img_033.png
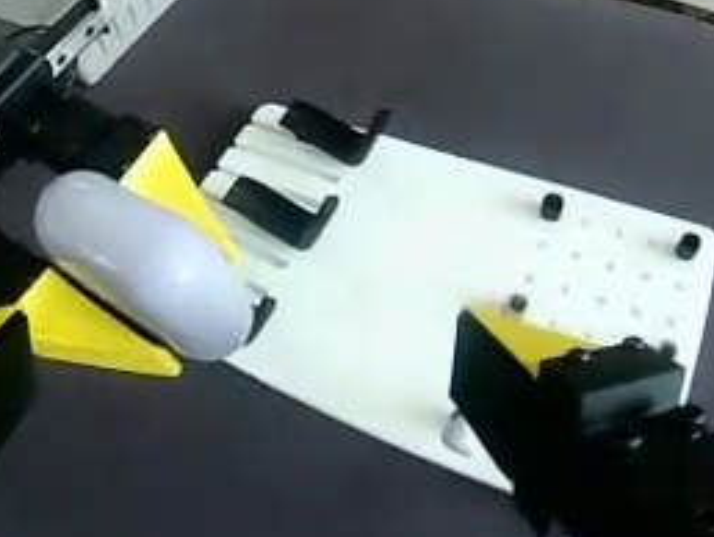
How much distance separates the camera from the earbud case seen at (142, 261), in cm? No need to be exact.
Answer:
11
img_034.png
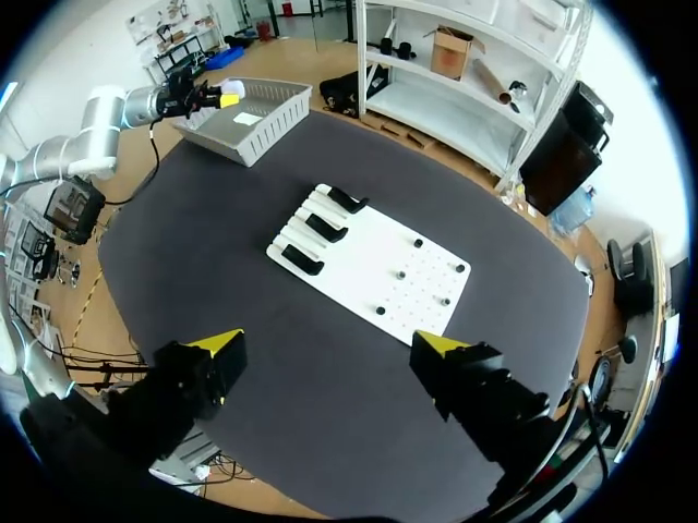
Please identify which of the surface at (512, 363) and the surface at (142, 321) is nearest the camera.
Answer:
surface at (512, 363)
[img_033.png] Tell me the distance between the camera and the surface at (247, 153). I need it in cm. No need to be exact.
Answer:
36
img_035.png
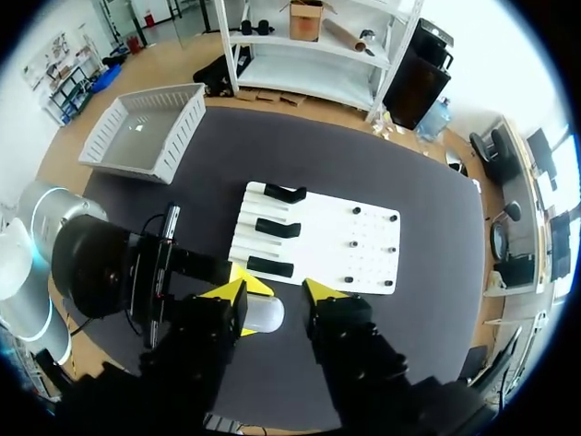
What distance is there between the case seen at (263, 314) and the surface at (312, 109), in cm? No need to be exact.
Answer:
156
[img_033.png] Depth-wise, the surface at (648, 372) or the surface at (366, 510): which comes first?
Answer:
surface at (648, 372)
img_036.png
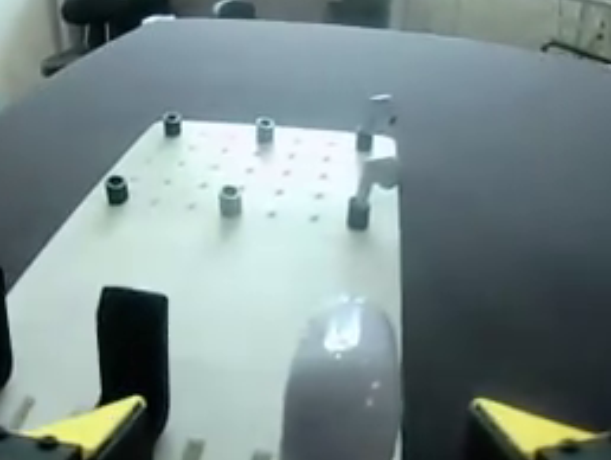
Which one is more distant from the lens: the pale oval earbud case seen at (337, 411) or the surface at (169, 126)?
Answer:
surface at (169, 126)
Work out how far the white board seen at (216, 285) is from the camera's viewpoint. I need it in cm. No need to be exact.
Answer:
19
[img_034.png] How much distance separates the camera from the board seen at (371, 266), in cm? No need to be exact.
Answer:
34
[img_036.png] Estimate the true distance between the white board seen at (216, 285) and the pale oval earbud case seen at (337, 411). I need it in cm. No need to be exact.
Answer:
11
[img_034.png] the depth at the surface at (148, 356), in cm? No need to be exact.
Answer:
30
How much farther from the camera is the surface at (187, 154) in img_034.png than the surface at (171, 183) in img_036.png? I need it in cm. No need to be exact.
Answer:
23
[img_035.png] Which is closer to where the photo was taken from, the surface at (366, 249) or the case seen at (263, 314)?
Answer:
case seen at (263, 314)
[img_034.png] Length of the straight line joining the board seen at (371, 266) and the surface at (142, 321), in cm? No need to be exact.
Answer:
46
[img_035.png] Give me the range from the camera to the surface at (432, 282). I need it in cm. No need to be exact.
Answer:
32
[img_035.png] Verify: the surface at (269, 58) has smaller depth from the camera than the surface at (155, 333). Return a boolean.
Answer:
False
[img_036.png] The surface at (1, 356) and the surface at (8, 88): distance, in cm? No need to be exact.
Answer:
237
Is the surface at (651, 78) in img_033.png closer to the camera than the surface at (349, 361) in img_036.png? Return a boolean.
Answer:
False
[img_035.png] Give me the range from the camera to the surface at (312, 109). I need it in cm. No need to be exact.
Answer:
136
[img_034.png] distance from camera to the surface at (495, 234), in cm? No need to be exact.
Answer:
35
